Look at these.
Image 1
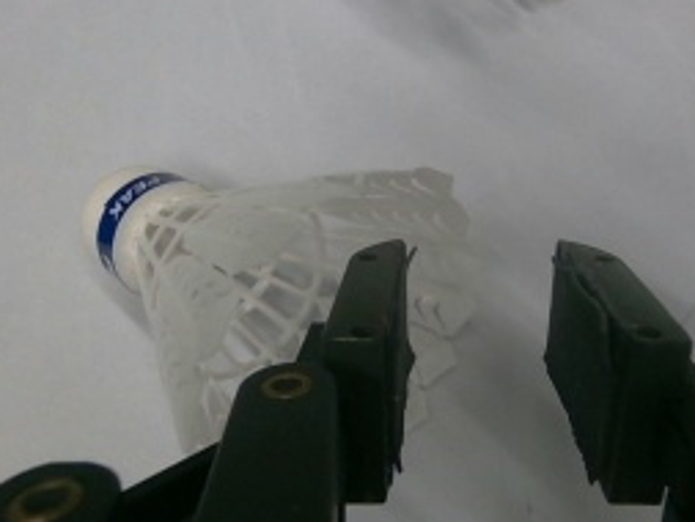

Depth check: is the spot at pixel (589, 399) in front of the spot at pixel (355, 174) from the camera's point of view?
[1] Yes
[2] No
[1] Yes
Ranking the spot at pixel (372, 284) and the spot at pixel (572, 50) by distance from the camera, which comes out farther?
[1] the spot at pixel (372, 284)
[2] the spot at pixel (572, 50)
[2] the spot at pixel (572, 50)
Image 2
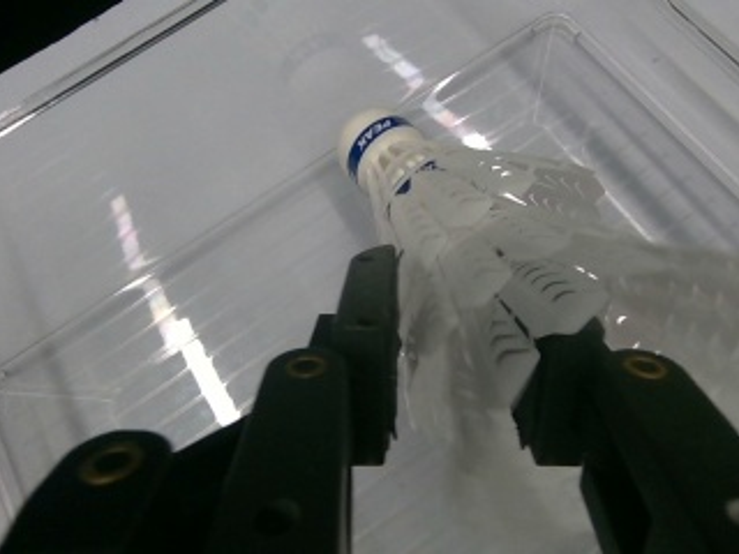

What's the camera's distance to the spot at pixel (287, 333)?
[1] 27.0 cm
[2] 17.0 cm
[2] 17.0 cm
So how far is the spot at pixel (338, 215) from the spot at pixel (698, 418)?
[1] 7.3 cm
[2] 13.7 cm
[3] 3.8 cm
[2] 13.7 cm
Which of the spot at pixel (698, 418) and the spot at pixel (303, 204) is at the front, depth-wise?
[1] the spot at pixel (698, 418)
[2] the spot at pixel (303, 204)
[1] the spot at pixel (698, 418)
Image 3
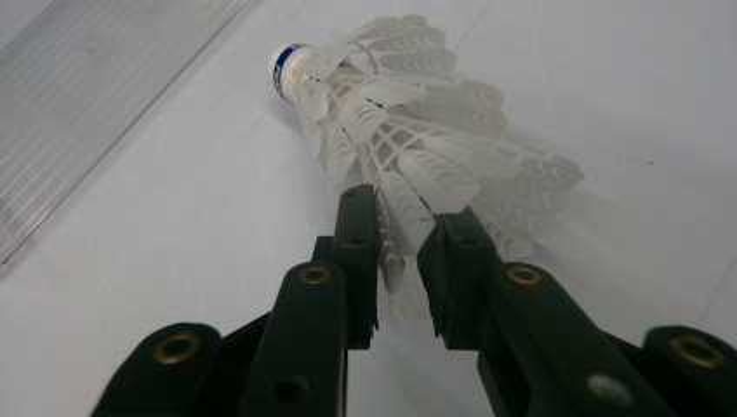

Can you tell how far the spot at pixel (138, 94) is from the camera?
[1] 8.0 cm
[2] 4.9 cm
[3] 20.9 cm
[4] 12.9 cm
[3] 20.9 cm
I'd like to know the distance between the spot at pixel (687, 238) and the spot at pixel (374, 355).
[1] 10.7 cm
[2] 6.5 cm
[1] 10.7 cm
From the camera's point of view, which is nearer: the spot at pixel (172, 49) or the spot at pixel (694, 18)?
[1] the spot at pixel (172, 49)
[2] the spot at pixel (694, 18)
[2] the spot at pixel (694, 18)
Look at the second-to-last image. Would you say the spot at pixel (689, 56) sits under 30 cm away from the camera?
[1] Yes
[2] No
[1] Yes
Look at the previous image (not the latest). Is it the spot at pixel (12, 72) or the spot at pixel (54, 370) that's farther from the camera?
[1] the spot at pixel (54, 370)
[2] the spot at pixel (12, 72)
[2] the spot at pixel (12, 72)
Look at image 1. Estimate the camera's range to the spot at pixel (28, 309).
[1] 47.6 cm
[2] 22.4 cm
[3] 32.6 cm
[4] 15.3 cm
[4] 15.3 cm
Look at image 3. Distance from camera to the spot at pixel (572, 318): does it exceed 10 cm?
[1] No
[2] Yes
[1] No
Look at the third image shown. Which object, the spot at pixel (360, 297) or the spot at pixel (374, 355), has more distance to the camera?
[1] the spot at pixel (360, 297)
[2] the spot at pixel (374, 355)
[2] the spot at pixel (374, 355)
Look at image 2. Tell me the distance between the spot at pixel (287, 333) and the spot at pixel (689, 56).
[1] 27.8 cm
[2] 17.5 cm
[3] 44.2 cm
[2] 17.5 cm
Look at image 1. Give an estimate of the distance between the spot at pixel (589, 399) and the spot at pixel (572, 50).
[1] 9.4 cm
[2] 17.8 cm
[1] 9.4 cm
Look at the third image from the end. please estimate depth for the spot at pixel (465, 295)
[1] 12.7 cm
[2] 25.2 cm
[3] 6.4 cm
[1] 12.7 cm
